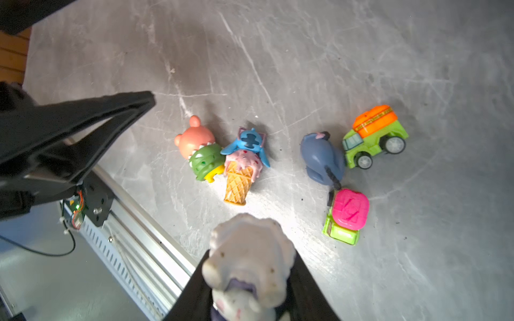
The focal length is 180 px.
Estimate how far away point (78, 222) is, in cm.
34.6
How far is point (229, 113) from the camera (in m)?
0.22
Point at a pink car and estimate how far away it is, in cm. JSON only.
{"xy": [348, 213], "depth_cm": 14.5}
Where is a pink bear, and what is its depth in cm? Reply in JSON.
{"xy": [195, 139], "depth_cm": 19.2}
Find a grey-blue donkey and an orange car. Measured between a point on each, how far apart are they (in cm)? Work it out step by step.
Grey-blue donkey: at (319, 158), depth ≈ 14.9 cm
Orange car: at (373, 136), depth ≈ 14.4 cm
Offset in the image plane ≈ 4.4 cm
Depth offset = 14.9 − 14.4 = 0.5 cm
Straight-line distance = √(offset in the image plane² + depth offset²) = √(4.4² + 0.5²) = 4.4 cm
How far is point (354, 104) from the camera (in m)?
0.17
